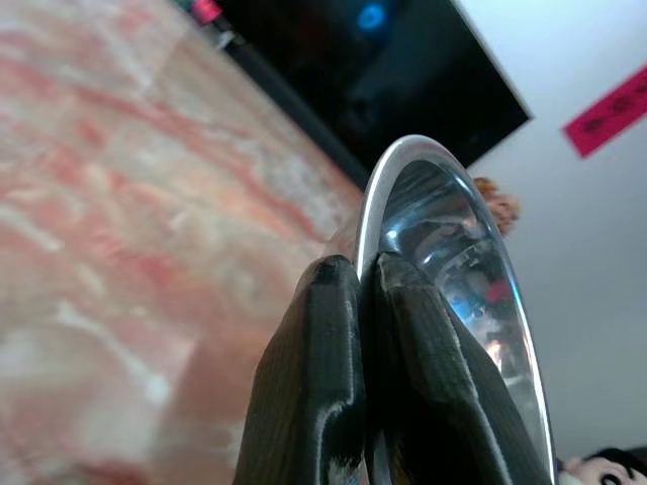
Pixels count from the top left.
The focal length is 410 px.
Comparing how far the bowl at 461,274 and the spot at pixel 350,264 are from the camera, the nearer is the spot at pixel 350,264.
Comparing how far the spot at pixel 232,218 and the spot at pixel 31,319 are from the camera, the nearer is the spot at pixel 31,319.
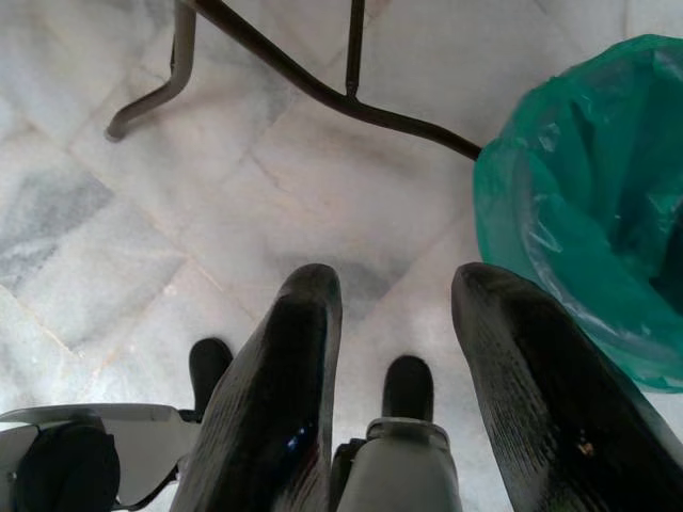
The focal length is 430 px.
Comparing how far the spot at pixel 610,61 and the tiled floor at 128,213 are from the camera, the nearer is the spot at pixel 610,61.
Comparing how far the spot at pixel 406,28 and the green-lined bin at 588,213 are from the camera, the nearer is the green-lined bin at 588,213.
